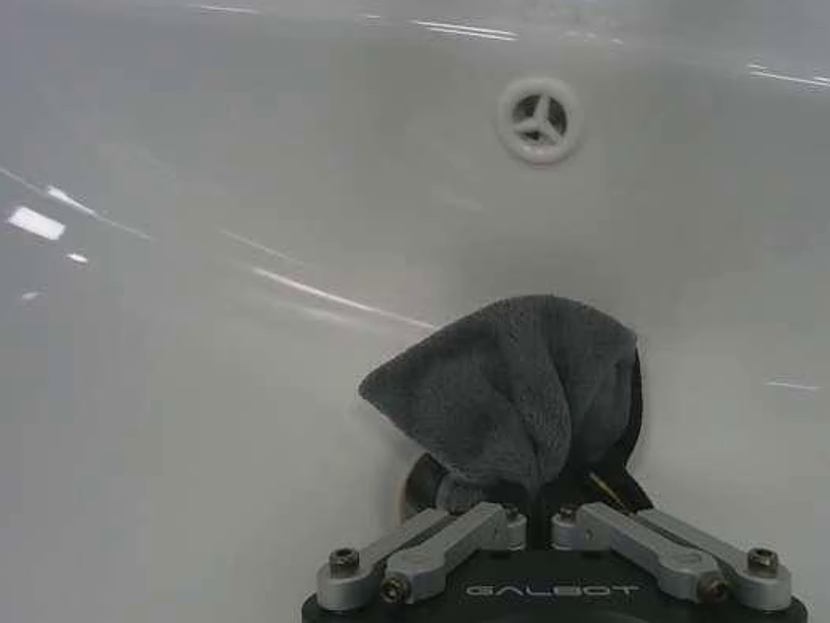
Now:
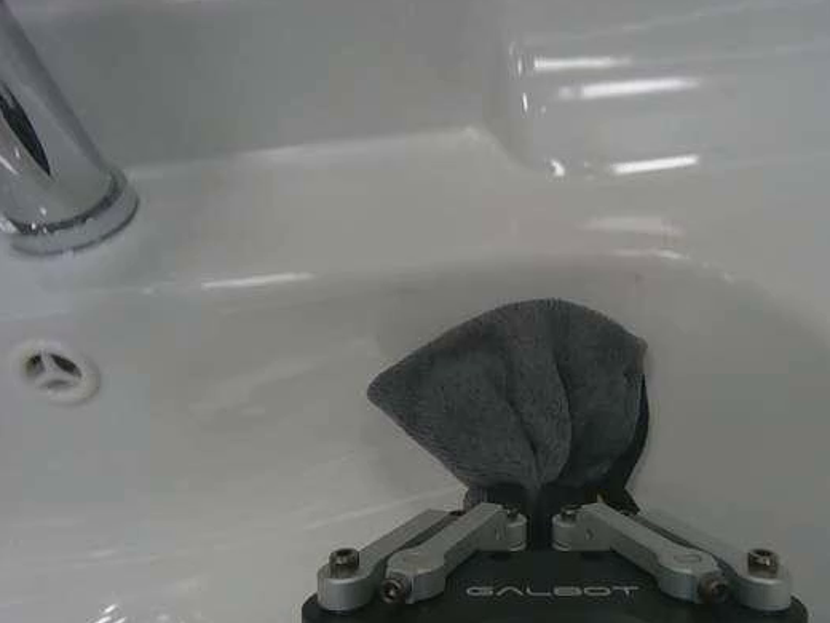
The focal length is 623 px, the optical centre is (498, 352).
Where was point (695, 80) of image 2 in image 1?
out of view
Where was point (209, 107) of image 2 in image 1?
out of view
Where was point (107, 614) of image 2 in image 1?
hidden
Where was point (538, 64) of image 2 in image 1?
out of view
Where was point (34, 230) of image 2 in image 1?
out of view
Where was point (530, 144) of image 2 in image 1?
out of view
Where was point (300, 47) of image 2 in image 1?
out of view
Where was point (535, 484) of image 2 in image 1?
moved
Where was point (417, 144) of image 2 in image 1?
out of view
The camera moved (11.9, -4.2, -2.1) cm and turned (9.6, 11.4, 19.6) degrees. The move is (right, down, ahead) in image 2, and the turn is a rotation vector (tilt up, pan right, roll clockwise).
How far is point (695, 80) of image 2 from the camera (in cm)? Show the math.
Match in image 1: out of view, so can't triangulate
Estimated depth ≈ 24.9 cm
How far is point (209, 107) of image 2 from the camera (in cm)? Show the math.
Match in image 1: out of view, so can't triangulate
Estimated depth ≈ 25.4 cm
